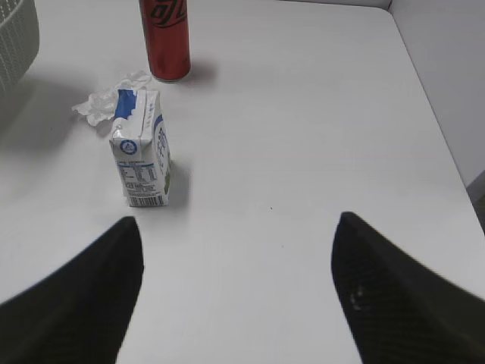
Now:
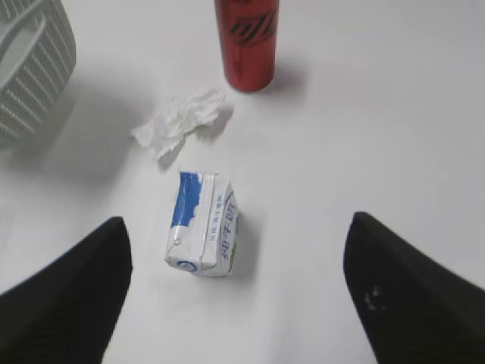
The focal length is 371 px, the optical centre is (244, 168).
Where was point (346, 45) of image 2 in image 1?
[244, 51]
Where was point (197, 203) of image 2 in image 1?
[133, 108]
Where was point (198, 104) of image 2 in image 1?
[129, 80]
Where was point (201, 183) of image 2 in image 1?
[135, 96]
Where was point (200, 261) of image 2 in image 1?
[139, 138]
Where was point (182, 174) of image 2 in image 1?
[119, 91]
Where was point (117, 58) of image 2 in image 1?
[55, 66]
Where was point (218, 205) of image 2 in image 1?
[150, 109]
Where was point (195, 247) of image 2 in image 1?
[135, 131]
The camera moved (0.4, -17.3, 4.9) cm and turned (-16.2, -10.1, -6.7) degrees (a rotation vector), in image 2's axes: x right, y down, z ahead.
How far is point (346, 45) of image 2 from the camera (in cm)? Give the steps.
Same point in image 1: (244, 51)
Lens distortion: small
Corrected for the turn = (244, 51) rotated by (16.2, 10.1, 6.7) degrees = (338, -78)
Disparity in y = -78 - 45 = -123 px
Pixels from centre = -78 - 168 = -246 px
Depth = (focal length × move down - pixels from centre × move ahead) / disparity = (371 × (-17.3) - (-246) × 4.9) / (-123) = (-6418.3 - (-1205.4)) / (-123) = -5212.9 / (-123) = 42.4 cm
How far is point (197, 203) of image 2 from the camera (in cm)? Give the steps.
Same point in image 1: (133, 108)
Lens distortion: small
Corrected for the turn = (133, 108) rotated by (16.2, 10.1, 6.7) degrees = (209, -14)
Disparity in y = -14 - 203 = -217 px
Pixels from centre = -14 - 168 = -182 px
Depth = (focal length × move down - pixels from centre × move ahead) / disparity = (371 × (-17.3) - (-182) × 4.9) / (-217) = (-6418.3 - (-891.8)) / (-217) = -5526.5 / (-217) = 25.5 cm
